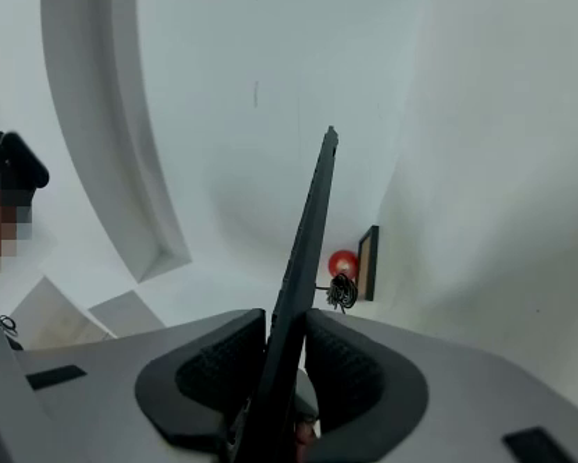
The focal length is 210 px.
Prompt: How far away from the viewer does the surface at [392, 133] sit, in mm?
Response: 341

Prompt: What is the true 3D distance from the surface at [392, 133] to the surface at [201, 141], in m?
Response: 0.401

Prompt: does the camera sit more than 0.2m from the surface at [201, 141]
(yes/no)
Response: yes

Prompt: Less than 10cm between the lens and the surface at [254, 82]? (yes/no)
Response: no

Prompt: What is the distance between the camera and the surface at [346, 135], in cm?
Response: 36.7

